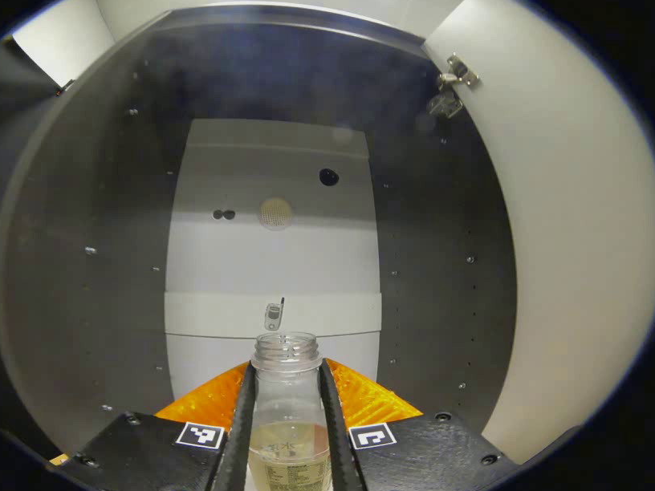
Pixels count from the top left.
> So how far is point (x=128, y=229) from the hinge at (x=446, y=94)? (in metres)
0.385 metres.
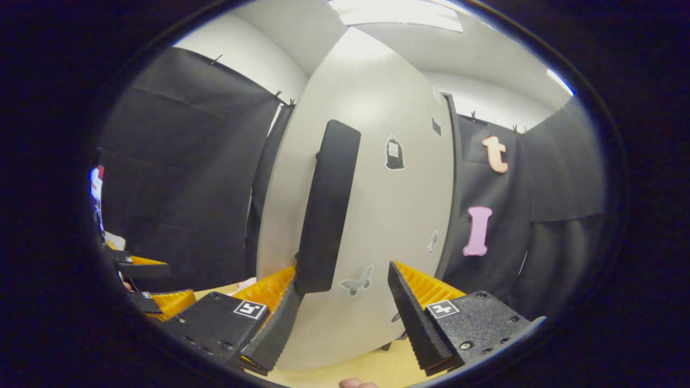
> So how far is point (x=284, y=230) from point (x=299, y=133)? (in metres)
0.092 metres.
